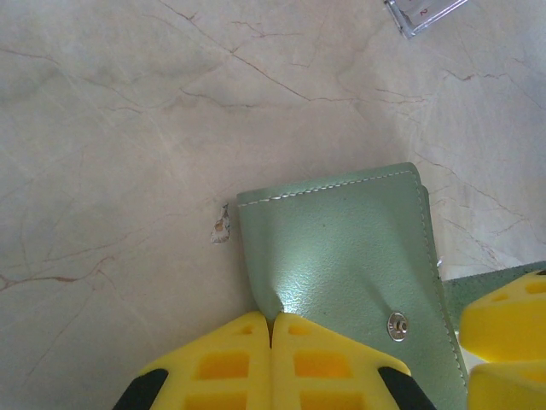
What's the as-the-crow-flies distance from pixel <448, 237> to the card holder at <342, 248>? The 3D distance between pixel <448, 237> and the card holder at <342, 248> comes to 76 millimetres.
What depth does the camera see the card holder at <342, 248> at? The range from the camera to the card holder at <342, 248> is 101 millimetres.
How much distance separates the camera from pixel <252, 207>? Relative to the camera, pixel <252, 207> sits at a depth of 92 millimetres.
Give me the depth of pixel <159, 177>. Measured from the camera, pixel <159, 177> is 86 millimetres away.
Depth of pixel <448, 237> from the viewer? In camera coordinates, pixel <448, 237> has a depth of 149 millimetres.
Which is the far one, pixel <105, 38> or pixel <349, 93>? Between pixel <105, 38> and pixel <349, 93>, the more distant from the lens is pixel <349, 93>.
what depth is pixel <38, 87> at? The distance between the camera and pixel <38, 87> comes out to 74 millimetres.
